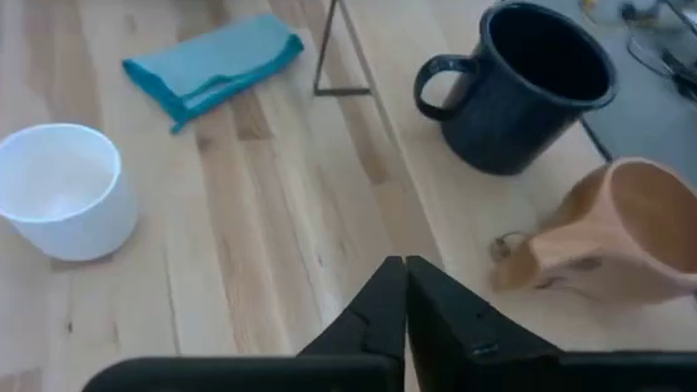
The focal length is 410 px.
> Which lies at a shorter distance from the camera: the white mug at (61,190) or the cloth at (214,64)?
The white mug
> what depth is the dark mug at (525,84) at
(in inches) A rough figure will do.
Roughly 10 in
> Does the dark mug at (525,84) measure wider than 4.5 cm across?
Yep
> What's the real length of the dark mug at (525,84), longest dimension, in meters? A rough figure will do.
Roughly 0.13 m
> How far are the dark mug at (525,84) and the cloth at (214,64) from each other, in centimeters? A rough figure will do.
Roughly 37 cm
